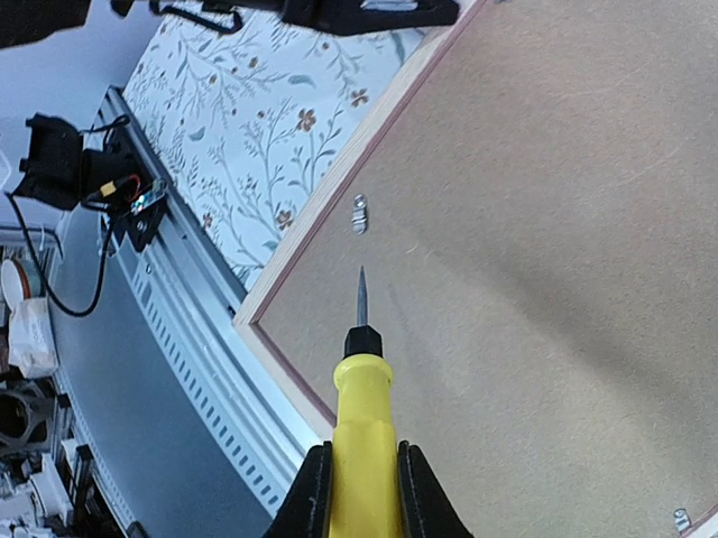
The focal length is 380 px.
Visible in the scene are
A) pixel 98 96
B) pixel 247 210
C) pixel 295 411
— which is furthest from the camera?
pixel 98 96

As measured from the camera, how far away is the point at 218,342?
1.022 ft

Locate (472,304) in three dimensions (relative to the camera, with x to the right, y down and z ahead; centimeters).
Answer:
(6.0, 2.0, 19.8)

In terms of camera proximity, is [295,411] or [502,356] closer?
[502,356]

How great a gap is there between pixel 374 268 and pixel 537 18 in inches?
7.24

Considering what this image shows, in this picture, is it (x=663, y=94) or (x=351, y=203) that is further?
(x=351, y=203)

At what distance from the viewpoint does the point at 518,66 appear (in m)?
0.184

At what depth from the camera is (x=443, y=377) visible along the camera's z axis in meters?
0.205

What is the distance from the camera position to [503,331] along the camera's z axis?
19.0 centimetres

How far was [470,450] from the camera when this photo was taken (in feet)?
0.640

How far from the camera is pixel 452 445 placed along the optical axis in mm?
200

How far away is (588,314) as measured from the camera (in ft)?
0.551

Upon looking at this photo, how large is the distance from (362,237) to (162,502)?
432 mm

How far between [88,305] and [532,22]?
613 mm

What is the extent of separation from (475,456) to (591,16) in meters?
0.265

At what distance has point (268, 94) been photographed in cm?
29.1

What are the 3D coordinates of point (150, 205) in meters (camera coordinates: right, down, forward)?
(-0.218, -0.064, 0.353)

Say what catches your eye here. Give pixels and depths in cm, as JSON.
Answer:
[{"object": "screwdriver", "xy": [360, 387], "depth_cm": 10.5}]
